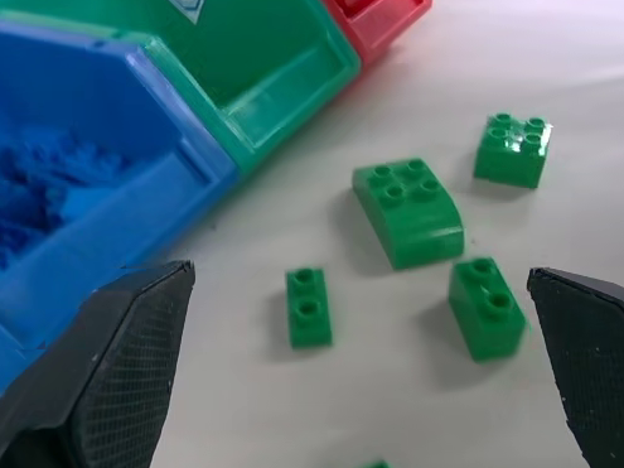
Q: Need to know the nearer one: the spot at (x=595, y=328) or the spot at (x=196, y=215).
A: spot at (x=595, y=328)
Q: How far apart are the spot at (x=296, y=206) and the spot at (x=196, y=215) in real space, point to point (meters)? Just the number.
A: 0.059
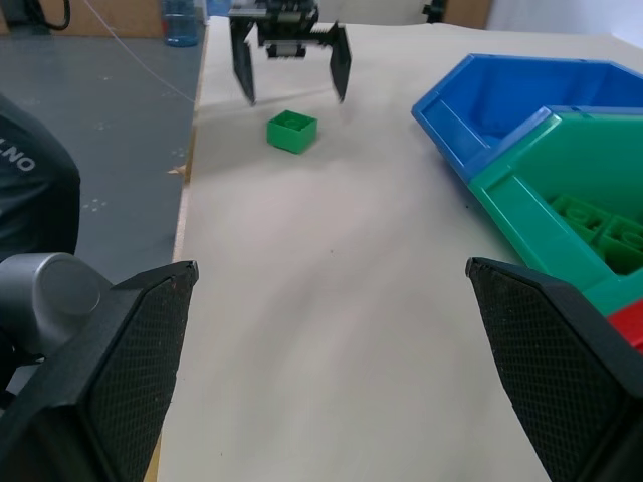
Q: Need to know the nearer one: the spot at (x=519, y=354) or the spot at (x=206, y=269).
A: spot at (x=519, y=354)
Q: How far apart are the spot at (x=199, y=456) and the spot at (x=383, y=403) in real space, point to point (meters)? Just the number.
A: 0.081
